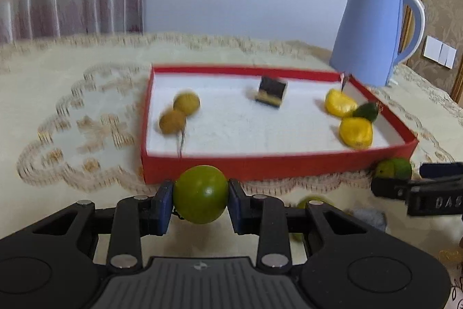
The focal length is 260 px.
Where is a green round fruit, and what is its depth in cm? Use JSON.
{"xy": [201, 190], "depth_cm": 12.8}
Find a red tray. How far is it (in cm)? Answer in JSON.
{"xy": [237, 145], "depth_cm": 25.6}
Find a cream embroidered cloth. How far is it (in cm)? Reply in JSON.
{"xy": [25, 139], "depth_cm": 23.8}
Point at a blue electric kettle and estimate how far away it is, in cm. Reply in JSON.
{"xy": [365, 52], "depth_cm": 44.6}
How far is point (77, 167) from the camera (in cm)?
21.4
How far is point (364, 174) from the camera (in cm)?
23.0
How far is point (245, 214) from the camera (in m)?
0.100
